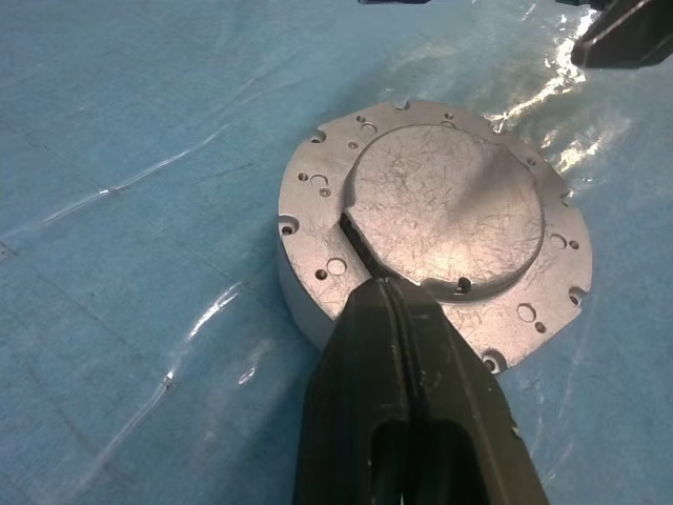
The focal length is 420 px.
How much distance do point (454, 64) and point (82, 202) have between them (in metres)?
0.20

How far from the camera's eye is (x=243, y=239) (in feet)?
0.48

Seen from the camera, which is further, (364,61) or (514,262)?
(364,61)

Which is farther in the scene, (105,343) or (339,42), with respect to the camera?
(339,42)

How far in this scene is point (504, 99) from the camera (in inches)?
8.75

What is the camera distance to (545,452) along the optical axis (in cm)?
12.4

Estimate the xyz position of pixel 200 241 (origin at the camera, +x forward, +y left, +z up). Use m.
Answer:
(0.145, 0.049, 0.005)

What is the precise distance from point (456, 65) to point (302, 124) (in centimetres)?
10.8

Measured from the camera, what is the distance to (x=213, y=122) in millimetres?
176

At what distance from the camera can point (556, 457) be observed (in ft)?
0.41

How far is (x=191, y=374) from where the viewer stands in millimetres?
121

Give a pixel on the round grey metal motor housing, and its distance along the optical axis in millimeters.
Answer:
(306, 305), 110 millimeters

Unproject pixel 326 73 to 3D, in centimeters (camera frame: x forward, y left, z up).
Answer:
(20.6, 0.6, 9.2)

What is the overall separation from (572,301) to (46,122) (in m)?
0.20

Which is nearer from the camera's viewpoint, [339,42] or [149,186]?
[149,186]

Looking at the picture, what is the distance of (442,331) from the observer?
69 millimetres

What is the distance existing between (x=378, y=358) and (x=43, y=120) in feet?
0.56

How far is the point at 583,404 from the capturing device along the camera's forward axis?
135 millimetres
